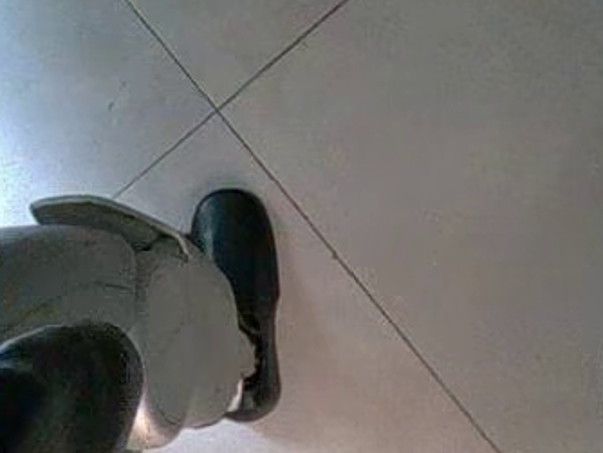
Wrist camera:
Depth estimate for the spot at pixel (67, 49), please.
61.3 centimetres
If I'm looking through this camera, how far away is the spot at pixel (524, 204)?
59.7 centimetres
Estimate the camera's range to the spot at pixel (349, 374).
61.6 centimetres
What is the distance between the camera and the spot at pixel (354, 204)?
60.8 centimetres
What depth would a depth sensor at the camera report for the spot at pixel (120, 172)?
62.0 centimetres
